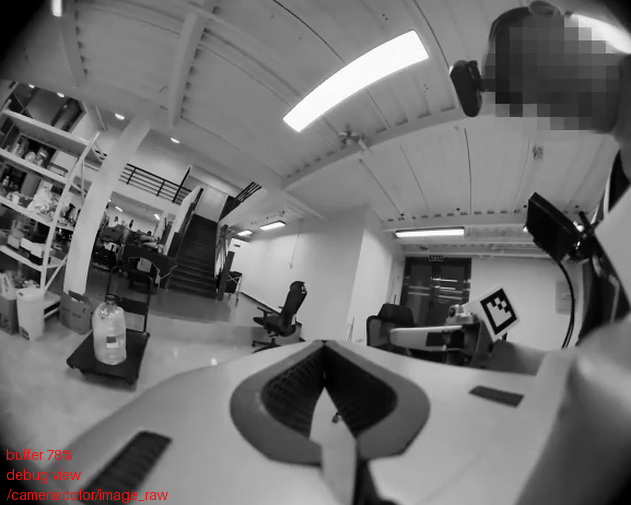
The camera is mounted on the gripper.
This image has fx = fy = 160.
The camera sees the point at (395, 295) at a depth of 4.18 metres.
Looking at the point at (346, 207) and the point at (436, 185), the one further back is the point at (346, 207).
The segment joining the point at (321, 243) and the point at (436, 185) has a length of 2.37 metres.
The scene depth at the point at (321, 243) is 3.51 metres.
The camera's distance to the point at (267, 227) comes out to 4.44 metres.
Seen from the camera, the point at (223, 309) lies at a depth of 3.00 metres.
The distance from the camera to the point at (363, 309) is 2.85 metres.
